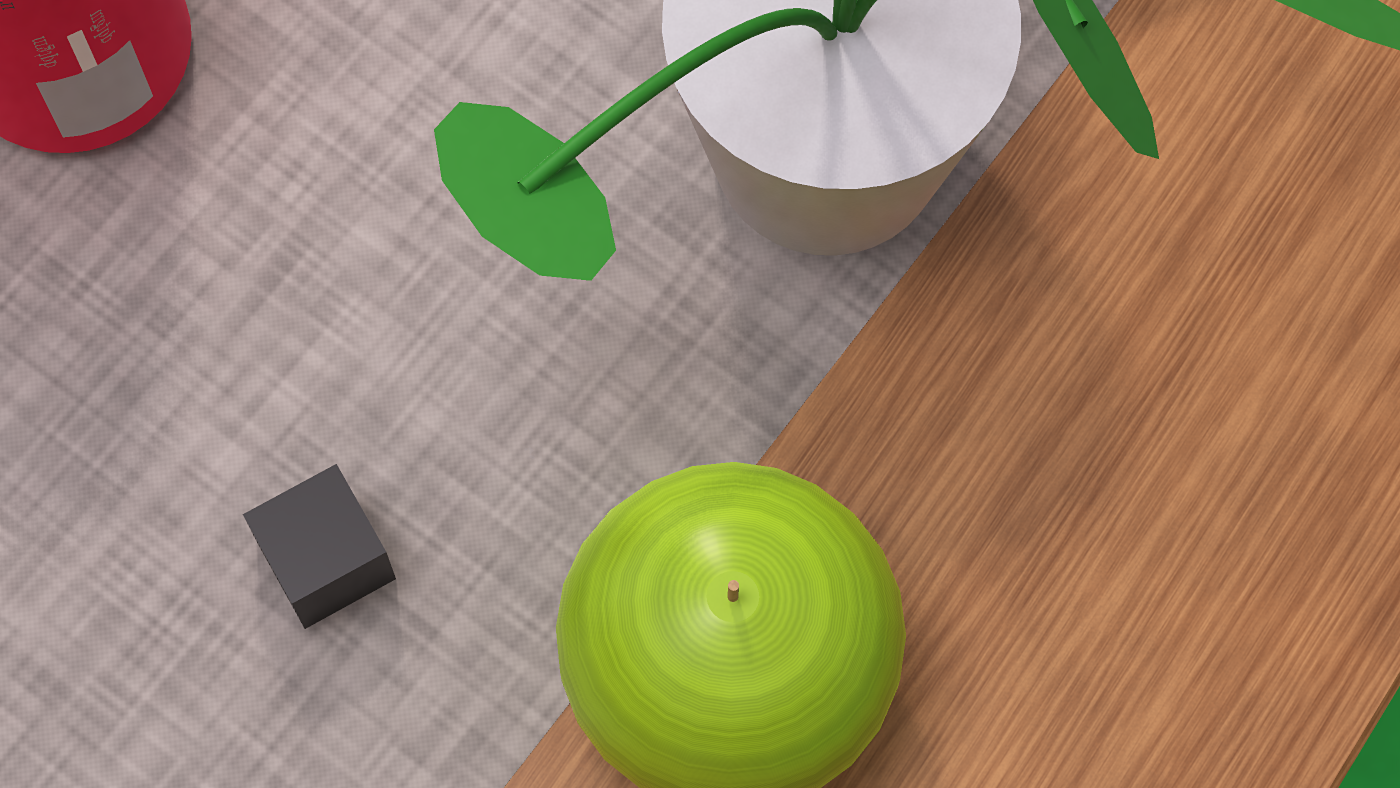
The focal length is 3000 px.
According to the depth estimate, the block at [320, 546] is 741 mm from the camera.
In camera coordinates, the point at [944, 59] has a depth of 725 mm.
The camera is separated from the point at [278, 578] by 738 mm.
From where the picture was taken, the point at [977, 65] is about 725 mm away.
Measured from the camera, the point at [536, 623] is 762 mm away.
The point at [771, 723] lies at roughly 685 mm from the camera.
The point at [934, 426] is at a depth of 779 mm.
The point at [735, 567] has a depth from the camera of 687 mm.
